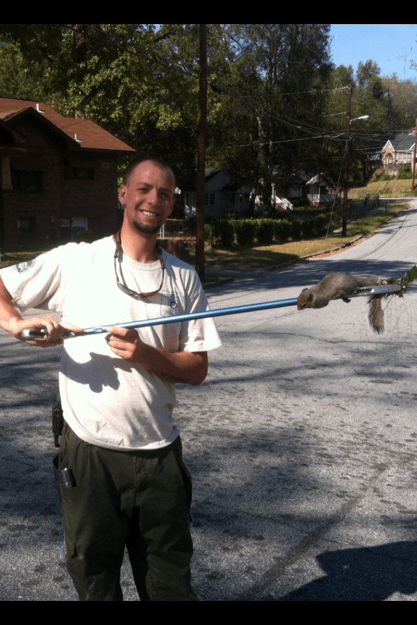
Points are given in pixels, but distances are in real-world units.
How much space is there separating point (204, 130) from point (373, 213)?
44.5 meters

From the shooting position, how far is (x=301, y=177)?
56.6m

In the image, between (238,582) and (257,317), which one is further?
(257,317)

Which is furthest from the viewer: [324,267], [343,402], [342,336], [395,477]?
[324,267]

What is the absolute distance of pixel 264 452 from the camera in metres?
5.32

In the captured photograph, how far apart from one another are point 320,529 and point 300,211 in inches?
2316

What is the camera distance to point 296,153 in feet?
150

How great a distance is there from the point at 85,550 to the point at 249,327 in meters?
9.24

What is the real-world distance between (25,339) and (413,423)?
15.7ft

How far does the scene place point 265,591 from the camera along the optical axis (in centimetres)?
335

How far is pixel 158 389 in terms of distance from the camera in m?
2.47

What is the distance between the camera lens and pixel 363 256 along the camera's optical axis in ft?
101

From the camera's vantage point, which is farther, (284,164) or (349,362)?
(284,164)

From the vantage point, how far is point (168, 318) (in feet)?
7.73

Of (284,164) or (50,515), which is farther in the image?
(284,164)

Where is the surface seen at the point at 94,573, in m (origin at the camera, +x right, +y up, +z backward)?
(-0.42, -0.96, -2.43)

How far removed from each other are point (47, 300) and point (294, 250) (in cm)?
3123

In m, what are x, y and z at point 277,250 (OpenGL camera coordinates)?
(3.45, 3.06, -32.72)

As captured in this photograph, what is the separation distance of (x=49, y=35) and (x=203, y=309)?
2290 cm

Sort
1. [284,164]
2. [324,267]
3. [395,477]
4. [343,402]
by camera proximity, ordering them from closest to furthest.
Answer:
[395,477] < [343,402] < [324,267] < [284,164]

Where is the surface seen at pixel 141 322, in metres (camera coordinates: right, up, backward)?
(-0.24, -0.04, -2.34)

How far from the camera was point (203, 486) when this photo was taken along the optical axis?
4.62m

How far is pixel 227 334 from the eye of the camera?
35.1ft
